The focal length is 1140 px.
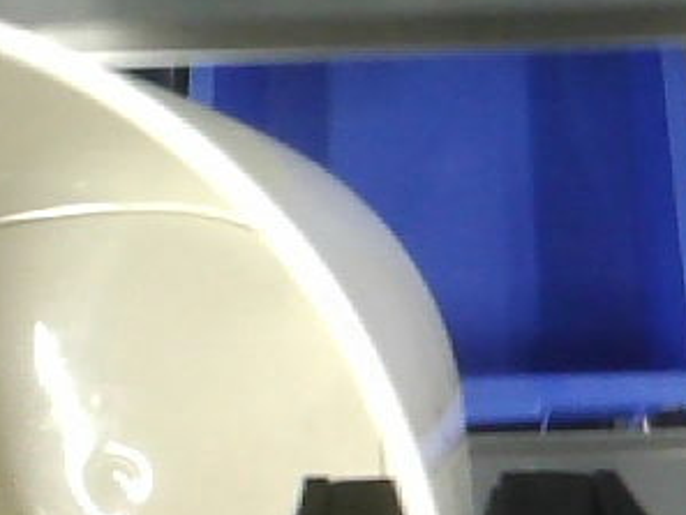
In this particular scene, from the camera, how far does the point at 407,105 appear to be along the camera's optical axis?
0.887 metres

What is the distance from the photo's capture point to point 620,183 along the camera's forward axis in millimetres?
859

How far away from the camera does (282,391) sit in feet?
0.574

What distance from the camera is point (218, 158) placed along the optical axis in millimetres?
109

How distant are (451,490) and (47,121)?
73 millimetres

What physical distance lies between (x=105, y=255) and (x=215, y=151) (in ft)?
0.233

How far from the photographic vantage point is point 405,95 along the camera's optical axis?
0.890 metres

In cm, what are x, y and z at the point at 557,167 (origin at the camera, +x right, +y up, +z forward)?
(16.5, 7.0, 86.9)

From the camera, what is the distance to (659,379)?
0.739 metres

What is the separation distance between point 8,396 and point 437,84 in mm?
732

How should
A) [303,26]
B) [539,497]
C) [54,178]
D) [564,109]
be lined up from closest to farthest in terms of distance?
[539,497], [54,178], [303,26], [564,109]

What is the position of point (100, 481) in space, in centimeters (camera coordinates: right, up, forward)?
(-3.7, -3.4, 18.1)

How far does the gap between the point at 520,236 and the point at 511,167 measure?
5.6 cm

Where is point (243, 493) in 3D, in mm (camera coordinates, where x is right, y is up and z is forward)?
(-15, -36, 178)

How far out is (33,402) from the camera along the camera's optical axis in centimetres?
18.4

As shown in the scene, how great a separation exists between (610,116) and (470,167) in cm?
11.8

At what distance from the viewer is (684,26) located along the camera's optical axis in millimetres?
416

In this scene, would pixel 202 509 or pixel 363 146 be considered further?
pixel 363 146

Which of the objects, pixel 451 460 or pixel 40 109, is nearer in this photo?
pixel 451 460

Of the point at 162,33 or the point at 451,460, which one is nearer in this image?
the point at 451,460

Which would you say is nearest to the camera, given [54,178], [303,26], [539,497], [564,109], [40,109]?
[539,497]

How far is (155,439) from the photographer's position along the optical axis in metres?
0.179
